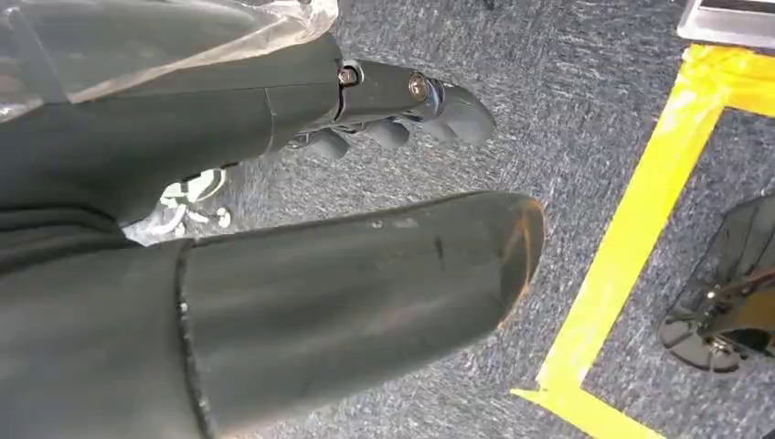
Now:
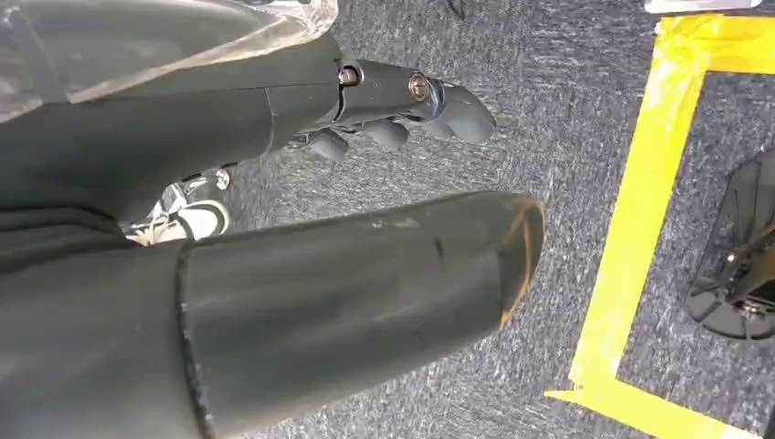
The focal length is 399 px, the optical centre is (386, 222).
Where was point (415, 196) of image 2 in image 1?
[415, 182]
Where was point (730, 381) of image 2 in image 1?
[686, 406]
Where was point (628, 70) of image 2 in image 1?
[648, 92]
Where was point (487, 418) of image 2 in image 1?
[452, 404]
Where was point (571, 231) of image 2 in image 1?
[563, 242]
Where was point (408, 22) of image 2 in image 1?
[435, 3]
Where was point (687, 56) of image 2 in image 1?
[709, 88]
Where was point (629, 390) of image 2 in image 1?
[590, 399]
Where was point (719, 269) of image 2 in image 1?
[697, 302]
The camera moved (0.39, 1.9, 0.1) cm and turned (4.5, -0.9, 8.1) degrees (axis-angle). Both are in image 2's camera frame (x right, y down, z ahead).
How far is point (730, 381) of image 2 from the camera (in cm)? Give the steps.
In image 1: (686, 406)
Lens distortion: small
Without the rotation = (686, 406) rotated by (-4.5, 0.9, -8.1) degrees = (734, 400)
Shift in y = 400 − 381 = 19 px
Pixels from centre = 400 − 222 = 178 px
Depth = (focal length × move down − pixels from centre × move ahead) / shift = (399 × 1.9 − 178 × 0.1) / 19 = (758.1 − 17.8) / 19 = 740.3 / 19 = 39.0 cm
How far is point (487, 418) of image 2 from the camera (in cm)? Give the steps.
In image 1: (452, 404)
Lens distortion: small
Without the rotation = (452, 404) rotated by (-4.5, 0.9, -8.1) degrees = (490, 432)
Shift in y = 432 − 418 = 14 px
Pixels from centre = 432 − 222 = 210 px
Depth = (focal length × move down − pixels from centre × move ahead) / shift = (399 × 1.9 − 210 × 0.1) / 14 = (758.1 − 21) / 14 = 737.1 / 14 = 52.6 cm
